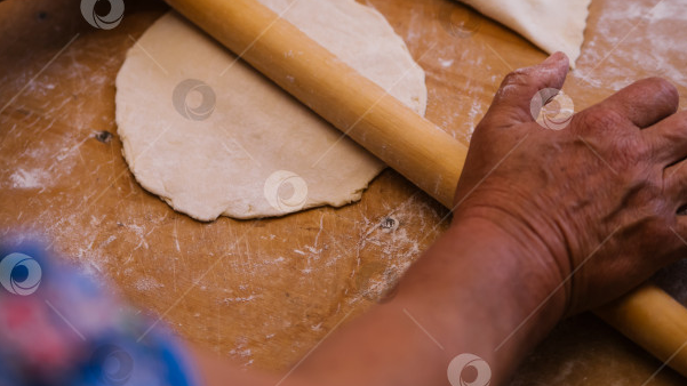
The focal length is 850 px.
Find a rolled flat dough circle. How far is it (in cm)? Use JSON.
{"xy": [249, 115], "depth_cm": 46.3}
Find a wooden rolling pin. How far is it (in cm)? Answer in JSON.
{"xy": [398, 135], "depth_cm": 41.0}
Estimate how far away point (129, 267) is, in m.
0.418
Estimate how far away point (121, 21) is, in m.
0.512
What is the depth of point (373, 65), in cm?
47.0
